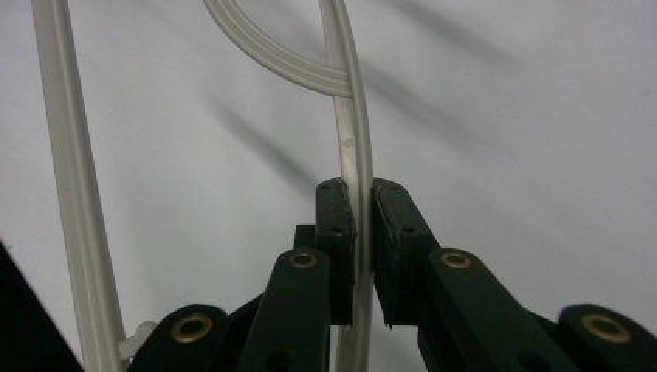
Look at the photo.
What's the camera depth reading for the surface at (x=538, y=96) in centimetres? 17 cm
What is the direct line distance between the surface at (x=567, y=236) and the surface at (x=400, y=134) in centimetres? 9 cm
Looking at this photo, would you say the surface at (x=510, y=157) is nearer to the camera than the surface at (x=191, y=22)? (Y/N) Y
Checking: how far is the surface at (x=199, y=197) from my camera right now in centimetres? 17 cm
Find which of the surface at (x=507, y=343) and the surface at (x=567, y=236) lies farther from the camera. the surface at (x=567, y=236)
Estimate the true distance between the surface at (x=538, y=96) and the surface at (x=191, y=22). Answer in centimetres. 20 cm
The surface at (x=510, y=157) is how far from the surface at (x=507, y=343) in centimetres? 13 cm
